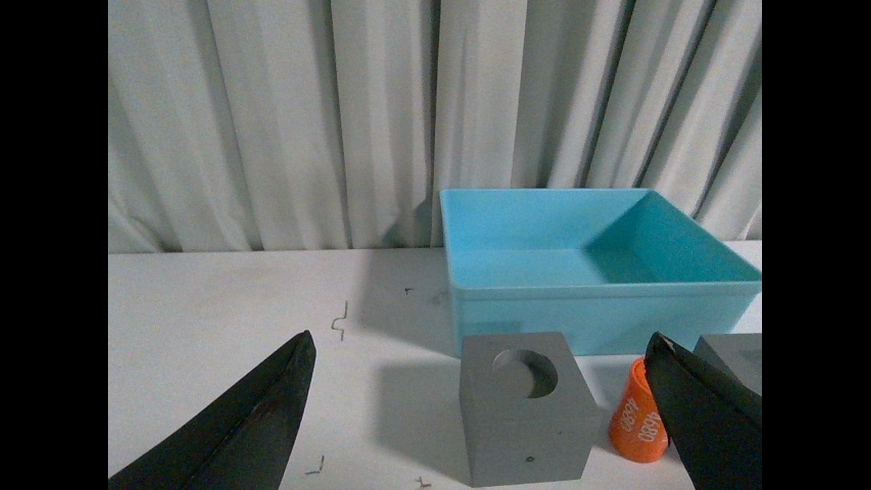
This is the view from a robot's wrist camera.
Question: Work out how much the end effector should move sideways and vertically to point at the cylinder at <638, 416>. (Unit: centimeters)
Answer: right: 15.0 cm / down: 20.0 cm

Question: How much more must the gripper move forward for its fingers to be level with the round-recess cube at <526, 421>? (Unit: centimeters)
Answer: ~10.6 cm

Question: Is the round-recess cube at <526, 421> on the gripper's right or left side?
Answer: right

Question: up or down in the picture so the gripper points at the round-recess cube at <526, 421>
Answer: down

